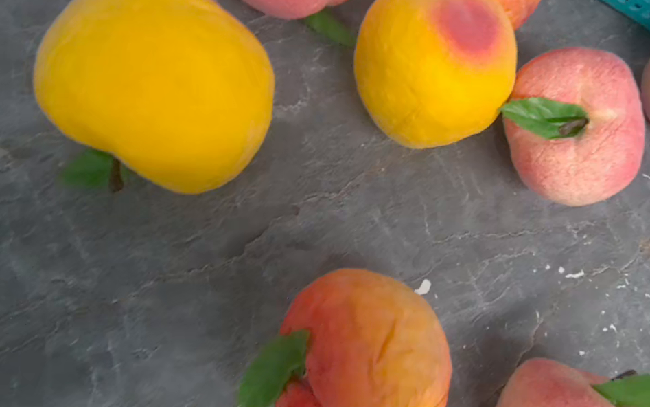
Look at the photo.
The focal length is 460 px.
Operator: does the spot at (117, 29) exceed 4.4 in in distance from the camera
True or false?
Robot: True
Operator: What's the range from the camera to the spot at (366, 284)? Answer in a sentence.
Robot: Its depth is about 7.1 in.
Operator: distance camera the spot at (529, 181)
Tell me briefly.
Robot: Roughly 8.7 in.
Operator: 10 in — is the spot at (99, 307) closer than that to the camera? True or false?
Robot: True
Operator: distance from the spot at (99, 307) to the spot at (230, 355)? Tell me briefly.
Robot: 2.1 in
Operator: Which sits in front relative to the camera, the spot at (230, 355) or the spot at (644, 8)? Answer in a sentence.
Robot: That would be the spot at (230, 355).
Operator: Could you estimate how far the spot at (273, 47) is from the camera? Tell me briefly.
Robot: Somewhere near 9.7 in.
